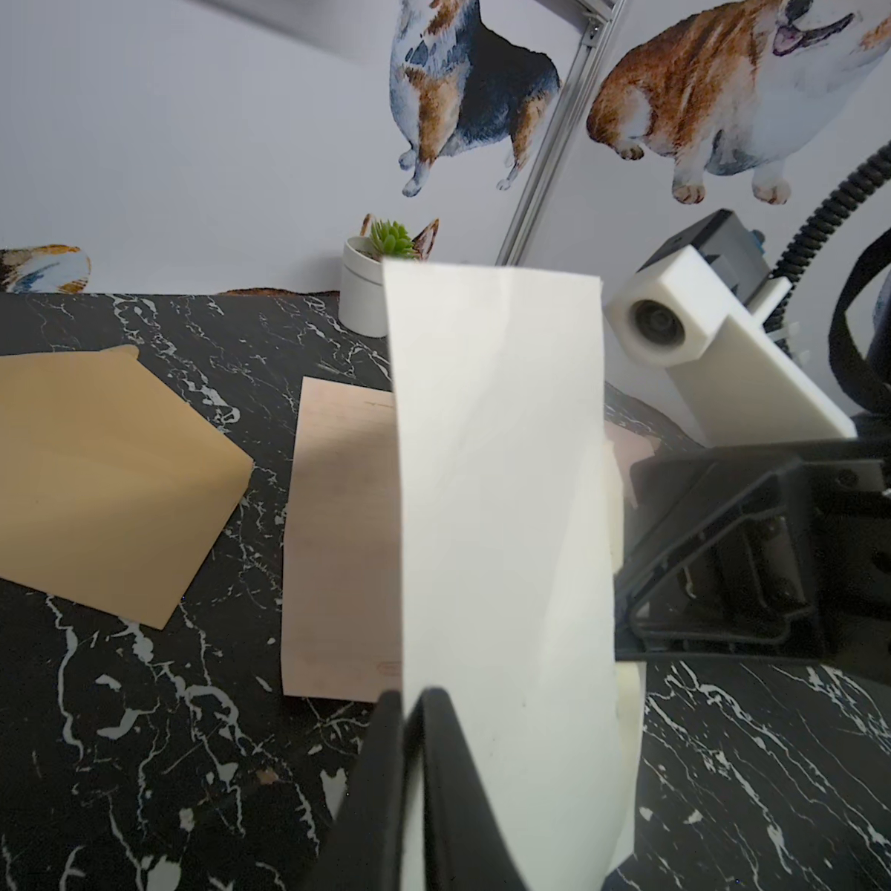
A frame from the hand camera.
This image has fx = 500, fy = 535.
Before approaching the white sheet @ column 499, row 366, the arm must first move 1.6 cm right and 5.4 cm up.
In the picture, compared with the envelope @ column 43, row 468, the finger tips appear lower.
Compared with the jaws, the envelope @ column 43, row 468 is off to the left.
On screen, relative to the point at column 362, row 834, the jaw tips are higher.
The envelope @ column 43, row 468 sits 30.3 cm from the camera.
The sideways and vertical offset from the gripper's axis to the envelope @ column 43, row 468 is 22.7 cm left and 6.7 cm down.
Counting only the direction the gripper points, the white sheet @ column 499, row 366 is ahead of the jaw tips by 3.4 cm.
